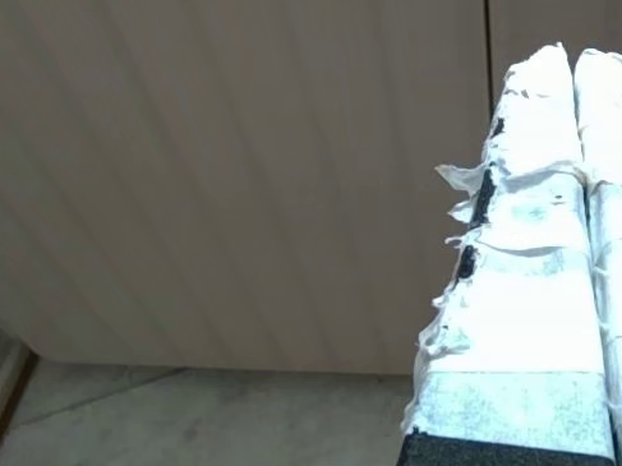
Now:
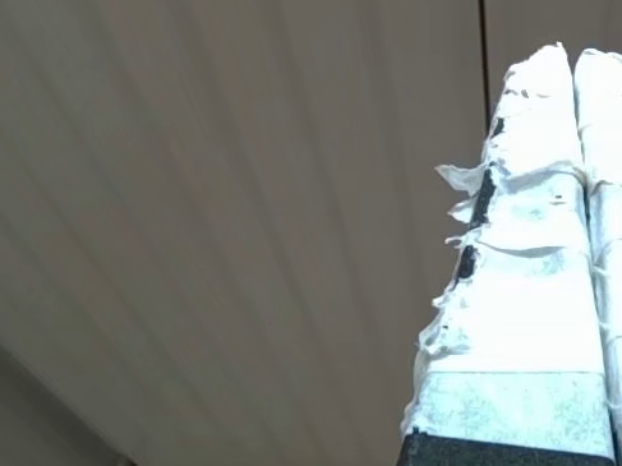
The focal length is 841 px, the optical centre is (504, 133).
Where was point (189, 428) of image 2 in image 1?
[80, 278]
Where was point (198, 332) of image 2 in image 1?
[51, 86]
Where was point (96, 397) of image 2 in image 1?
out of view
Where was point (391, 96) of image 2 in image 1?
out of view
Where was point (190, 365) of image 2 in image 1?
[56, 158]
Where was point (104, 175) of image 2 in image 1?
out of view
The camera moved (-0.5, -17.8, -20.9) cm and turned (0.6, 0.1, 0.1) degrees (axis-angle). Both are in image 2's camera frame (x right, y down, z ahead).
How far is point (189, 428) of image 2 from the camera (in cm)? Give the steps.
In image 1: (80, 278)
Lens distortion: small
With the camera's turn undone = (80, 278) rotated by (-0.6, -0.1, -0.1) degrees = (78, 288)
Shift in y = 288 - 428 = -140 px
Pixels from centre = 288 - 133 = 155 px
Depth = (focal length × move down - pixels from centre × move ahead) / shift = (841 × (-17.8) - 155 × (-20.9)) / (-140) = (-14969.8 - (-3239.5)) / (-140) = -11730.3 / (-140) = 83.8 cm
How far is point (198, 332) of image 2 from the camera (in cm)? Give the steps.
In image 1: (51, 86)
Lens distortion: small
With the camera's turn undone = (51, 86) rotated by (-0.6, -0.1, -0.1) degrees = (49, 96)
Shift in y = 96 - 332 = -236 px
Pixels from centre = 96 - 133 = -37 px
Depth = (focal length × move down - pixels from centre × move ahead) / shift = (841 × (-17.8) - (-37) × (-20.9)) / (-236) = (-14969.8 - 773.3) / (-236) = -15743.1 / (-236) = 66.7 cm
